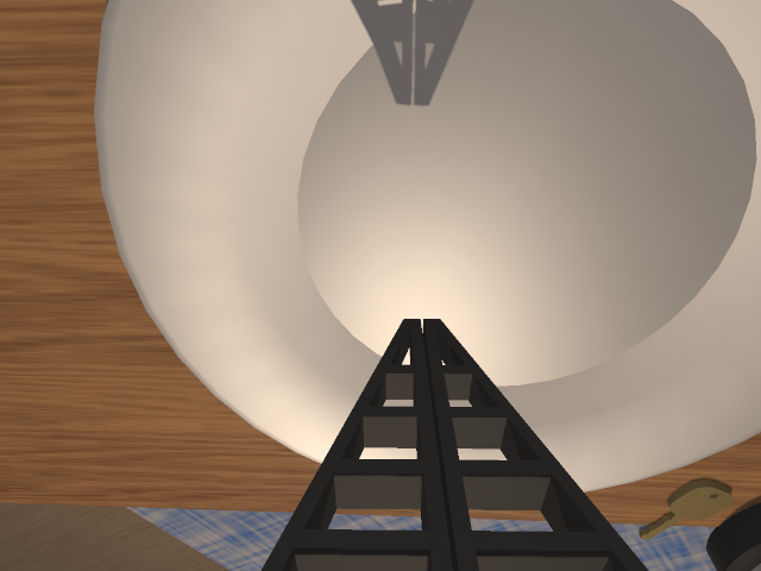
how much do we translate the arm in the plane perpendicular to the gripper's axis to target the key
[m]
Right 0.153 m, down 0.154 m.

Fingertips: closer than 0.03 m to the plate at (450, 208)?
No.

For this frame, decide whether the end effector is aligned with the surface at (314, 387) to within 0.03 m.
No.

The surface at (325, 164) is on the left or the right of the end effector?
Left.

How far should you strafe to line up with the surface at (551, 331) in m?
Right 0.057 m.

